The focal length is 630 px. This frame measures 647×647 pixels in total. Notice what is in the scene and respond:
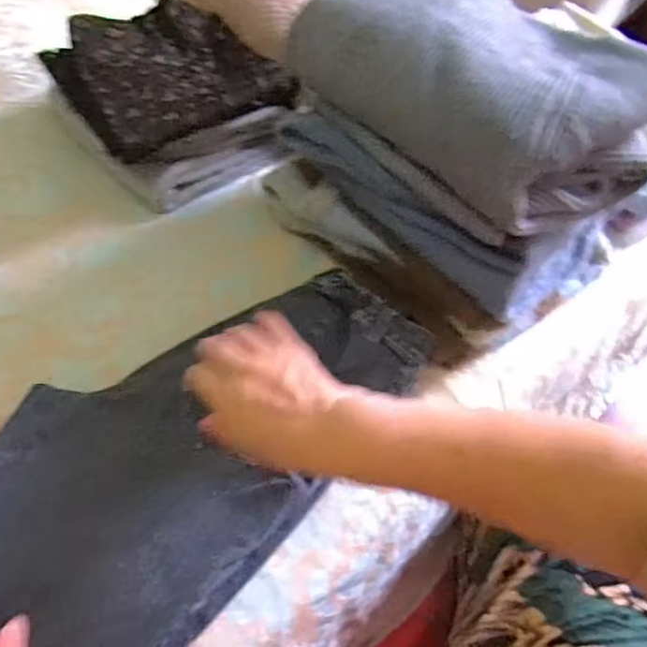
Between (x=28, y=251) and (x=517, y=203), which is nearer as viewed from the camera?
(x=517, y=203)

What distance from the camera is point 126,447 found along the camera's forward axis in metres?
0.577

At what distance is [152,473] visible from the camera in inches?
22.39

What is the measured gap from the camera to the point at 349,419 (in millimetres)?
429

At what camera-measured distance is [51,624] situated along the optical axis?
50.7cm

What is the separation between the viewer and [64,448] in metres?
0.573

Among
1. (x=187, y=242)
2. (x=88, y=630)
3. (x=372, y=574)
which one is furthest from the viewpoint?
(x=187, y=242)

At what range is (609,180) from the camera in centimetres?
58.9

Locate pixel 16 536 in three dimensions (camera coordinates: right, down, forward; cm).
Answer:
(-26.3, 18.3, 53.3)

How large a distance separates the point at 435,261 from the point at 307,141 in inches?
7.51

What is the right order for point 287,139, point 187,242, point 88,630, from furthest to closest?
1. point 187,242
2. point 287,139
3. point 88,630

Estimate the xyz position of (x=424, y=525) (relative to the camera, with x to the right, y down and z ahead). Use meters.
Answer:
(0.104, 0.209, 0.649)

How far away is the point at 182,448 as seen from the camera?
58.0 cm

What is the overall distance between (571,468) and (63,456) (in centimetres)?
43.2

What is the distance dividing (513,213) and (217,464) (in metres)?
0.342

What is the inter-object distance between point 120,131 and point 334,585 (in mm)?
526

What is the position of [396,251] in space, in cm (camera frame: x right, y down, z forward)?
(7.8, -7.7, 67.3)

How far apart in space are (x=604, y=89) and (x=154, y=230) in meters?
0.519

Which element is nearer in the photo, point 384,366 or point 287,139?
point 384,366

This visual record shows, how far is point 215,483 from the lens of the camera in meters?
0.562

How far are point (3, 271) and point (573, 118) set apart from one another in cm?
61.1

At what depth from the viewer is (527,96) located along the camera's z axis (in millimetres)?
513

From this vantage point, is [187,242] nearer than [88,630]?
No
